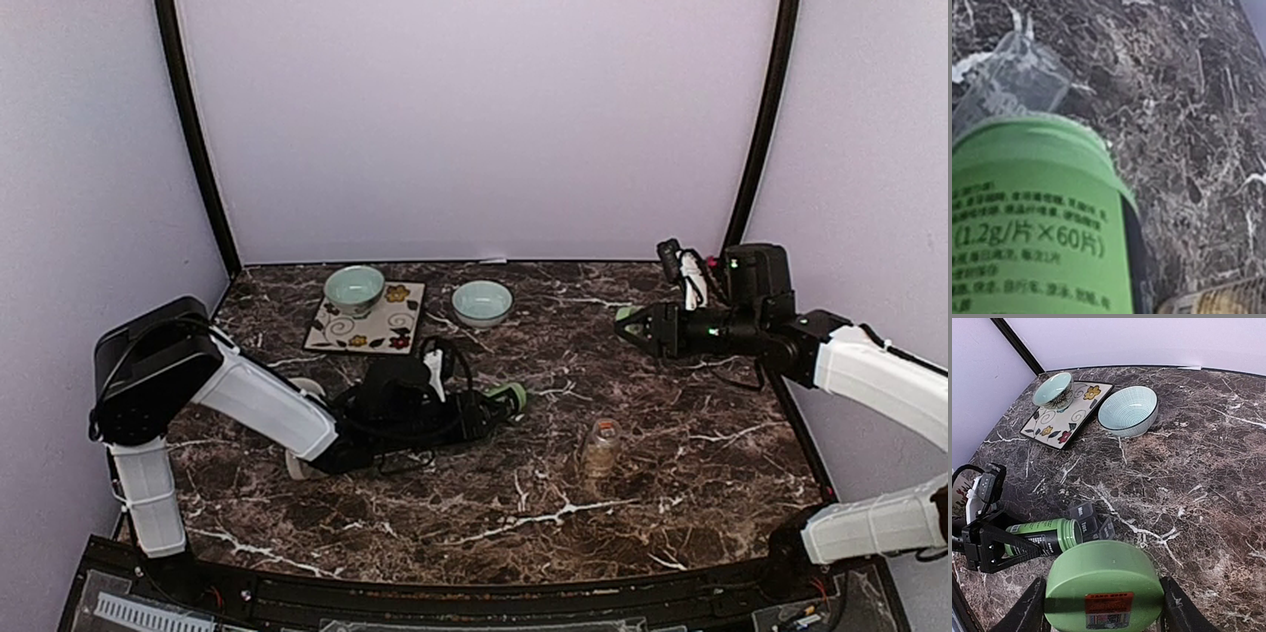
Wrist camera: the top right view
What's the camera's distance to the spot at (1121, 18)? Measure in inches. I'd estimate 12.7 in.
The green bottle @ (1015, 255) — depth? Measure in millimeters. The green bottle @ (1015, 255) sits about 83 mm away.
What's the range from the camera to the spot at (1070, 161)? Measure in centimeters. Approximately 10.2 cm.
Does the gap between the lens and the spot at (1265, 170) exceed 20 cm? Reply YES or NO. YES
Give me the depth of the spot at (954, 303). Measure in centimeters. About 7.7 cm.
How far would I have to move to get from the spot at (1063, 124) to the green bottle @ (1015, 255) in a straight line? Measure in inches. roughly 1.5 in
